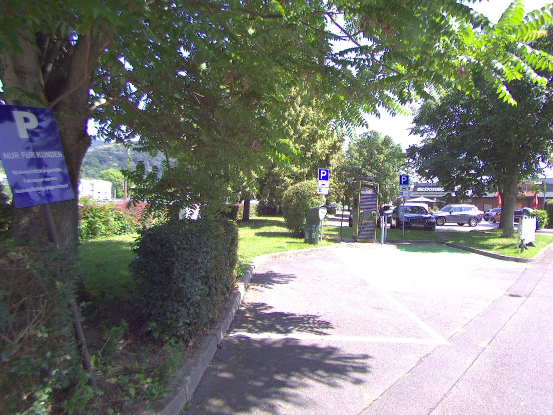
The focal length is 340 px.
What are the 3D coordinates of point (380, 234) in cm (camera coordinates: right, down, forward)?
(449, 111, 1456)

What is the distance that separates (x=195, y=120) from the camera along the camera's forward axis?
539 centimetres

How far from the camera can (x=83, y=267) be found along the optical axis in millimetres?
6371

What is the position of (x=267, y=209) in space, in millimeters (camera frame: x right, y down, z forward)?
(-848, 200, 32822)

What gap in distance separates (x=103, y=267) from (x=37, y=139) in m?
4.72

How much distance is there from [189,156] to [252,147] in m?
2.53

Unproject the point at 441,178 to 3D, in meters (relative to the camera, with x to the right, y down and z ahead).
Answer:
(7.08, -1.18, 14.43)

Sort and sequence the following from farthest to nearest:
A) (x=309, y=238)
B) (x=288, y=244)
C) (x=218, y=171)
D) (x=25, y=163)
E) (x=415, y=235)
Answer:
(x=415, y=235), (x=309, y=238), (x=288, y=244), (x=218, y=171), (x=25, y=163)

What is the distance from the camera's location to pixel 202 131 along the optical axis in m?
5.22

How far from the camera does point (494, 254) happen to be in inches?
421

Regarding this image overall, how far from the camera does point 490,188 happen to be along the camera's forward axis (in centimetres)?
1594

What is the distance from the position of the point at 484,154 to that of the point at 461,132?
1.73 metres

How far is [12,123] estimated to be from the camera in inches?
82.8

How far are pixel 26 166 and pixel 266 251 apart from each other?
7349 mm

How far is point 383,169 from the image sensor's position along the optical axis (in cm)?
3287

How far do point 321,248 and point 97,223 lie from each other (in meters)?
7.13

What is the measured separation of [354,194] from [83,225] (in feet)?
30.1

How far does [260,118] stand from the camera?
3855 millimetres

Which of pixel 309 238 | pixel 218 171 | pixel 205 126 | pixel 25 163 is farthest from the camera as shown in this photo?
pixel 309 238

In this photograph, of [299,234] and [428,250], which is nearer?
[428,250]

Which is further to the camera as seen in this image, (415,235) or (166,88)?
(415,235)

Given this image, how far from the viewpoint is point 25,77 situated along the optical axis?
2.89m
